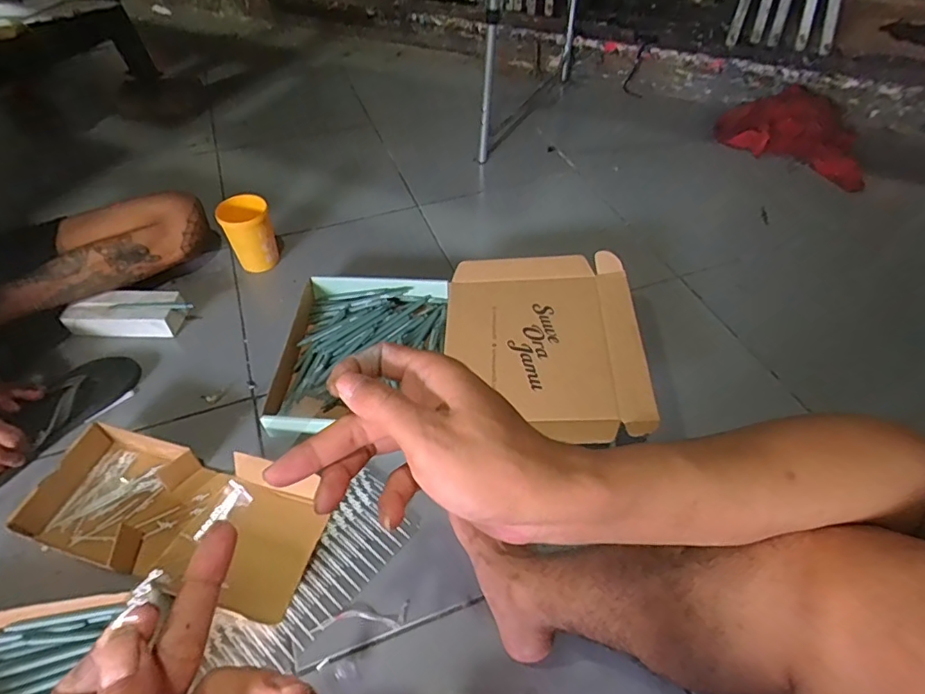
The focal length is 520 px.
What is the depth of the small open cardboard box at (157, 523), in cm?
68.6
